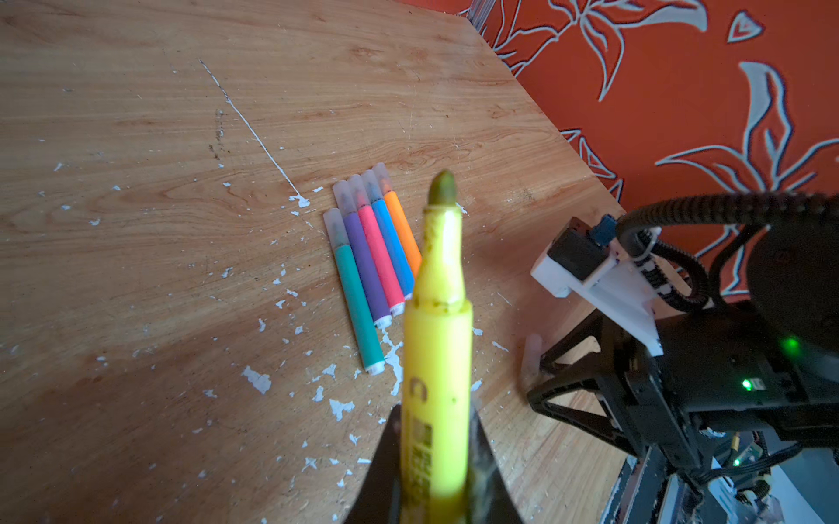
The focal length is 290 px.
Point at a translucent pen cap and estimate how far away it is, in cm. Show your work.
Pixel: (336, 232)
Edge pixels: (330, 209), (341, 246)
Size in the image = √((341 − 330)² + (246 − 209)²) = 39 px
Physical size ≈ 3.5 cm
Depth = focal length × physical size ÷ size in the image = 290 × 3.5 ÷ 39 = 26.0 cm
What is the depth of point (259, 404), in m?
0.182
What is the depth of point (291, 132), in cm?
29.5
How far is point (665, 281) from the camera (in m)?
0.191
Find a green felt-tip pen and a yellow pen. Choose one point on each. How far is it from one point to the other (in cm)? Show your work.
Green felt-tip pen: pixel (345, 260), depth ≈ 24.0 cm
Yellow pen: pixel (438, 310), depth ≈ 5.7 cm
Difference in the image plane ≈ 6.9 cm
Depth difference = 24.0 − 5.7 = 18.3 cm
Distance = √(difference in the image plane² + depth difference²) = √(6.9² + 18.3²) = 19.6 cm
